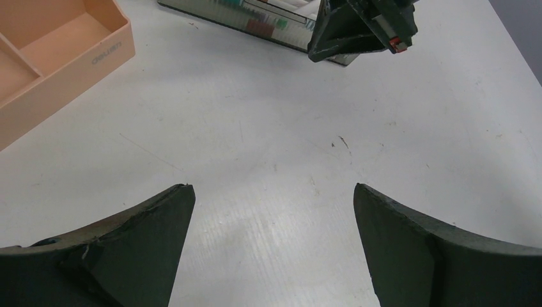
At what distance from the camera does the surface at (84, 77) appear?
9.1 inches
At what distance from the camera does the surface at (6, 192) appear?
8.1 inches
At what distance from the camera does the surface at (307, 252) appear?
10.6 inches
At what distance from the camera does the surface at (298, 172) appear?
11.6 inches
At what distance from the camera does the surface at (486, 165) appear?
15.7 inches
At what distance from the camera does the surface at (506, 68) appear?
19.8 inches
